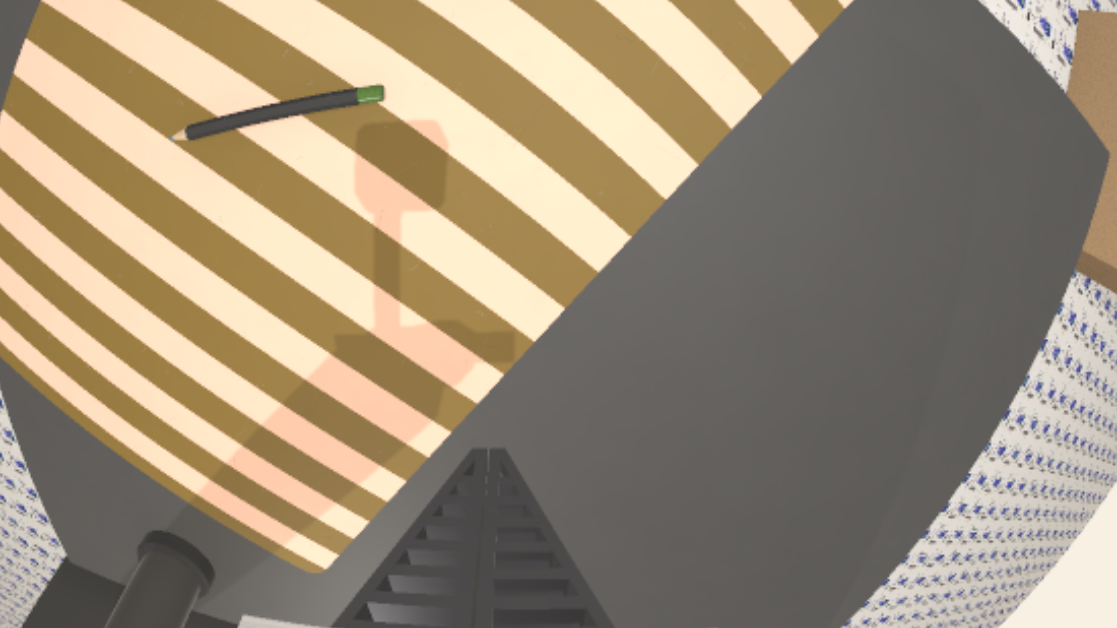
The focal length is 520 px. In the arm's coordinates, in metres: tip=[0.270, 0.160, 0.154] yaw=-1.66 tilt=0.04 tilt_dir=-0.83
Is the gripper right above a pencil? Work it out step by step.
Pencil: at (283, 110)
Where the gripper would land: (496, 278)
Offset right in the image ≈ -0.117 m
Offset up in the image ≈ 0.109 m
Image right, in the arm's axes = (cos(yaw), sin(yaw)) = (cos(-1.66), sin(-1.66)) = (-0.089, -0.996)
Image up, in the arm's axes = (-sin(yaw), cos(yaw)) = (0.996, -0.089)
Move = offset right * image right + offset up * image up = -0.117 * (-0.089, -0.996) + 0.109 * (0.996, -0.089) = (0.119, 0.107) m
Goal = tip + move = (0.270, 0.160) + (0.119, 0.107) = (0.389, 0.267) m
Distance to move = sqrt(0.119^2 + 0.107^2) = 0.160 m
Lined up (within 0.02 m)? 0.160 >= 0.02, so no
